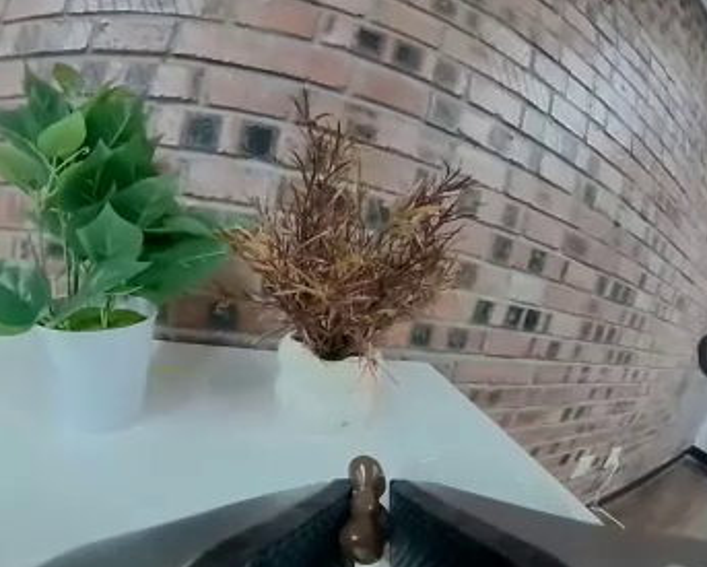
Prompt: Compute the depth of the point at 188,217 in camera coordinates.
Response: Relative to the camera, the point at 188,217 sits at a depth of 26.4 cm.

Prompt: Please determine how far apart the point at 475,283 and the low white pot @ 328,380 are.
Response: The direct distance between the point at 475,283 and the low white pot @ 328,380 works out to 36.7 cm.

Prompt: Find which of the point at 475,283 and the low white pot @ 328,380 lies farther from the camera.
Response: Of the point at 475,283 and the low white pot @ 328,380, the one sitting further away is the point at 475,283.

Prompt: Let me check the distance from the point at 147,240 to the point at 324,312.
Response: The direct distance between the point at 147,240 and the point at 324,312 works out to 17.0 cm.

